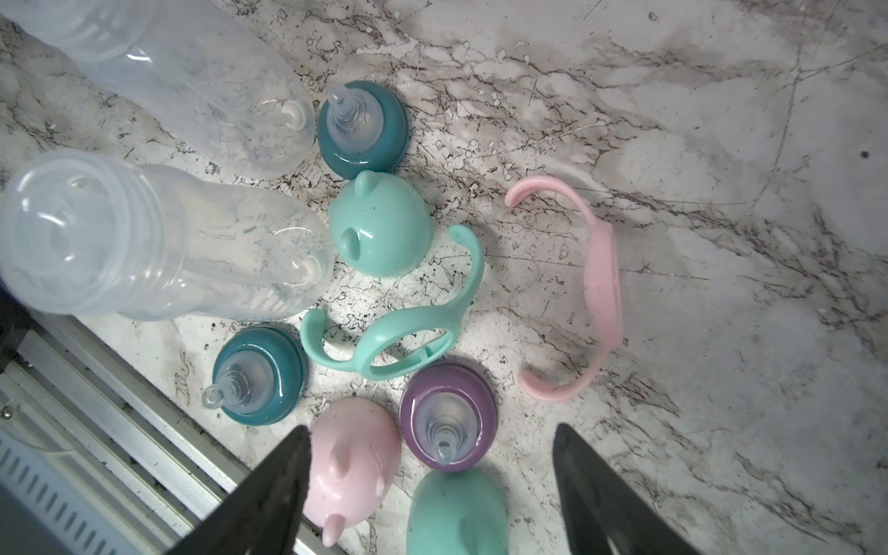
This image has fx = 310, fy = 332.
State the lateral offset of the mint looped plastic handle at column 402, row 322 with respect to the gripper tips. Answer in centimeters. left 1.7
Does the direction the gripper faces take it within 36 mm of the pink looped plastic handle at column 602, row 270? No
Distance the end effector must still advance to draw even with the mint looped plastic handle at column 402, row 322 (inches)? 3.0
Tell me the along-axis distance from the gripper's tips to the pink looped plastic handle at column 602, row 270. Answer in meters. 0.079
